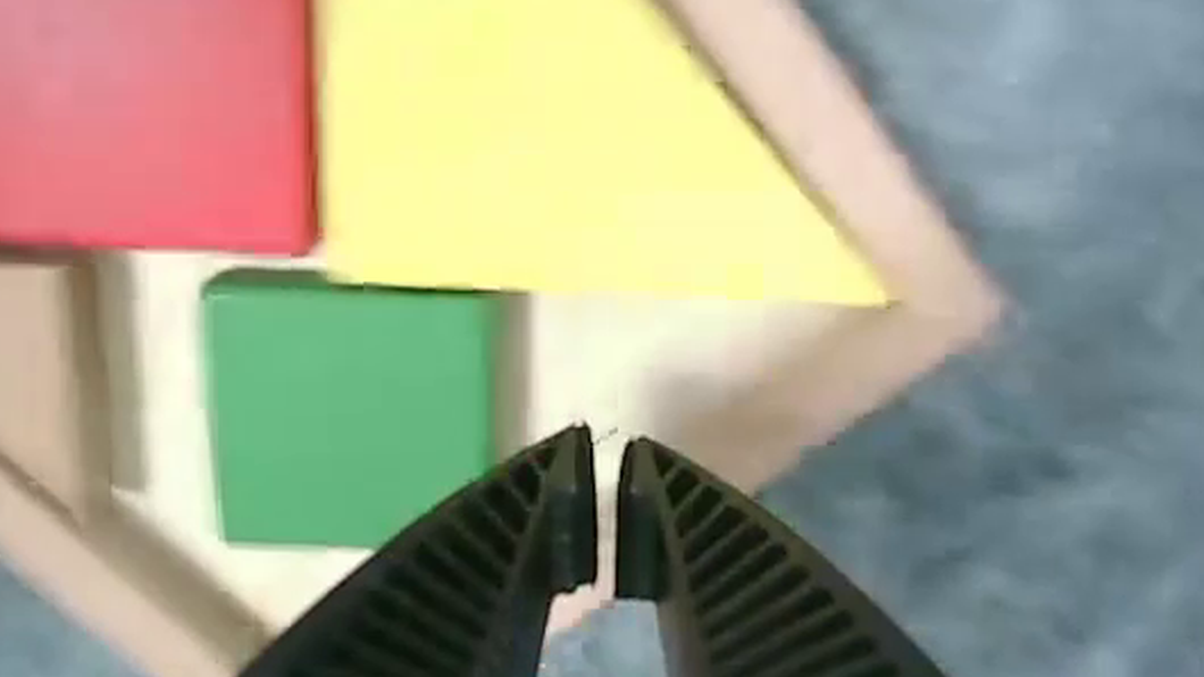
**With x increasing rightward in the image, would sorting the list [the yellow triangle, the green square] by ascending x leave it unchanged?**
No

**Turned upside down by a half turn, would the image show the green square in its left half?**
No

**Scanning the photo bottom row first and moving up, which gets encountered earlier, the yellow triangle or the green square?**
The green square

